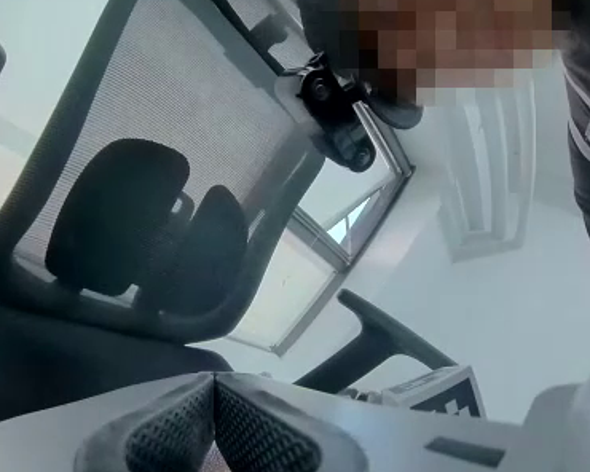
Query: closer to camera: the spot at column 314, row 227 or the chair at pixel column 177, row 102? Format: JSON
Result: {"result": "chair at pixel column 177, row 102"}
